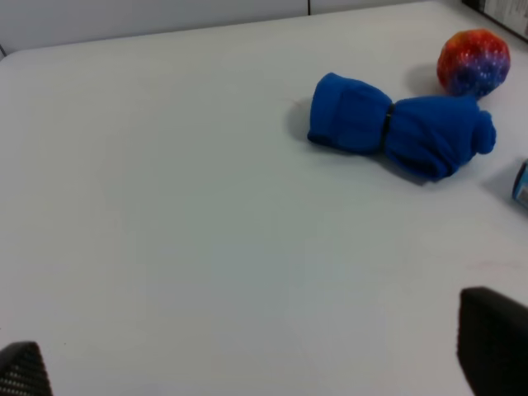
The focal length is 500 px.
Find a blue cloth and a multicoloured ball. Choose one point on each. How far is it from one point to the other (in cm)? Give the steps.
Blue cloth: pixel (433, 135), depth ≈ 41.5 cm
Multicoloured ball: pixel (473, 62), depth ≈ 47.8 cm
Difference in the image plane ≈ 9.6 cm
Depth difference = 47.8 - 41.5 = 6.3 cm
Total distance = √(difference in the image plane² + depth difference²) = √(9.6² + 6.3²) = 11.5 cm
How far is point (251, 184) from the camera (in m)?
0.468
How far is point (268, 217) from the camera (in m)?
0.438
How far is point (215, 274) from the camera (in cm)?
40.1
